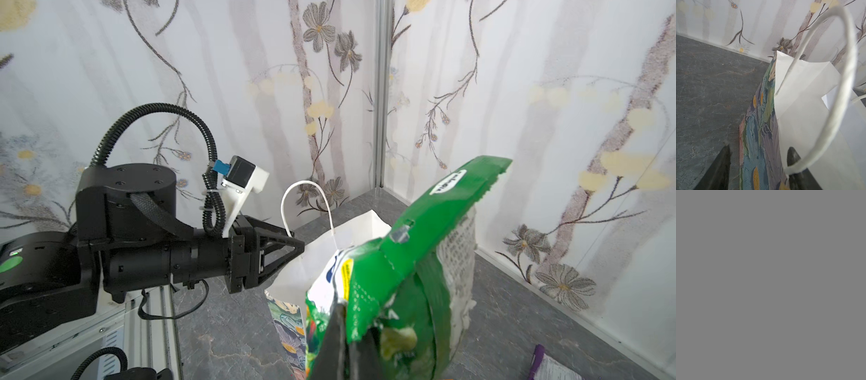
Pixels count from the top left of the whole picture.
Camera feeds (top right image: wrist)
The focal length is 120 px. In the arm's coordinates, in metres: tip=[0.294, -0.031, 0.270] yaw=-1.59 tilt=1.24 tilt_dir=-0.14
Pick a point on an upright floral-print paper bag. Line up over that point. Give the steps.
Upright floral-print paper bag: at (756, 134)
Spot straight below the gripper: (716, 188)
Error right in the image ≈ 0.021 m
Error up in the image ≈ 0.038 m
Image right, in the arm's axes = (cos(yaw), sin(yaw)) = (cos(-1.59), sin(-1.59)) = (-0.019, -1.000)
Image up, in the arm's axes = (-sin(yaw), cos(yaw)) = (1.000, -0.019)
Move = error right × image right + error up × image up = 0.021 × (-0.019, -1.000) + 0.038 × (1.000, -0.019) = (0.038, -0.022) m
Target = tip + move = (0.294, -0.031) + (0.038, -0.022) = (0.332, -0.053) m
Distance to move = √(0.038² + (-0.022)²) = 0.044 m
Lined up already (within 0.02 m)? 0.044 ≥ 0.02, so no
